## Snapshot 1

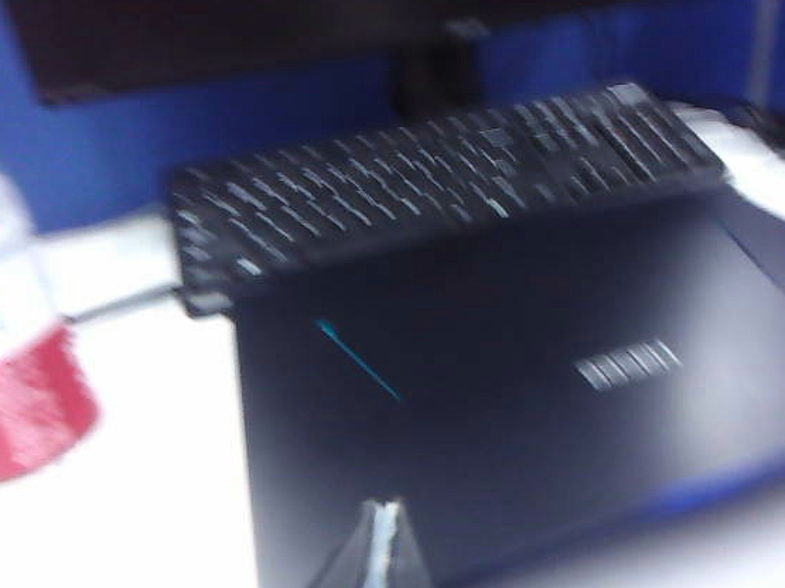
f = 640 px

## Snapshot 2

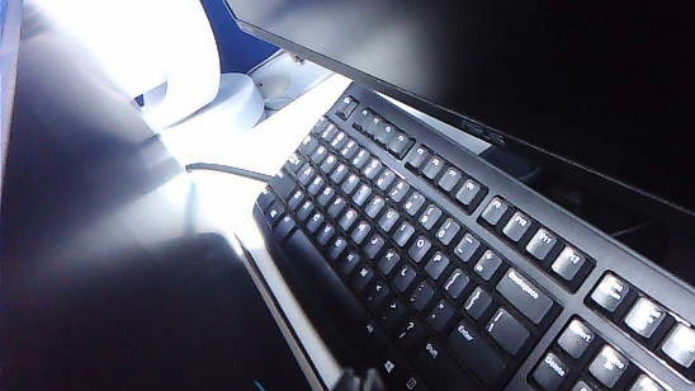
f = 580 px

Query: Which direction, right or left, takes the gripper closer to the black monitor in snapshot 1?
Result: left
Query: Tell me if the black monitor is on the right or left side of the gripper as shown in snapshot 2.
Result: right
